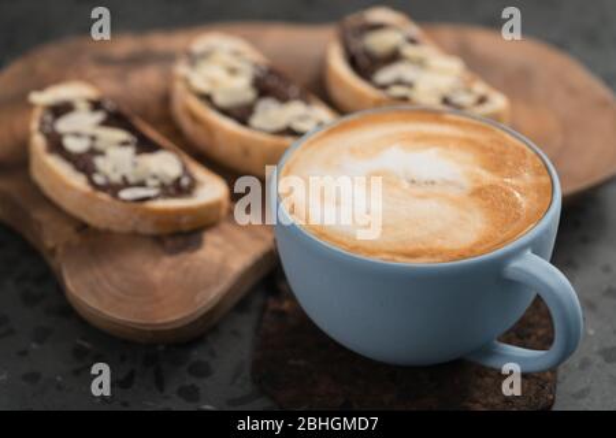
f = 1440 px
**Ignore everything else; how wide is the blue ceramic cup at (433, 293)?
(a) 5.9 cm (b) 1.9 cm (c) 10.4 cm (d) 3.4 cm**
c

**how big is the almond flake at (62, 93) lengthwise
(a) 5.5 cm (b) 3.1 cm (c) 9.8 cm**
b

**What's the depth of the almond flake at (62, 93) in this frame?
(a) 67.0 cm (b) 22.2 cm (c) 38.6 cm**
a

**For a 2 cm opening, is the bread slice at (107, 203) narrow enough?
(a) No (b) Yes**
a

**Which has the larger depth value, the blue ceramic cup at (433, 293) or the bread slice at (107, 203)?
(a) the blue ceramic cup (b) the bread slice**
b

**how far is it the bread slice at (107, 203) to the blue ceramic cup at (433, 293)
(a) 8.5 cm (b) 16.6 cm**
b

